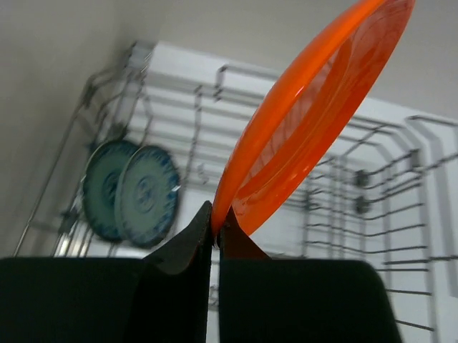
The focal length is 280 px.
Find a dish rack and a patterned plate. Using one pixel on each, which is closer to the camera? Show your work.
Dish rack: at (376, 201), depth ≈ 55.2 cm
Patterned plate: at (109, 160), depth ≈ 38.7 cm
Depths: 38.7 < 55.2
Answer: patterned plate
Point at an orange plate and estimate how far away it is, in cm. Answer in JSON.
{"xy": [312, 101], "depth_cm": 17.5}
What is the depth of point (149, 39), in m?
0.584
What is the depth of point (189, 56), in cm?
59.0
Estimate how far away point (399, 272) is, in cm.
51.5
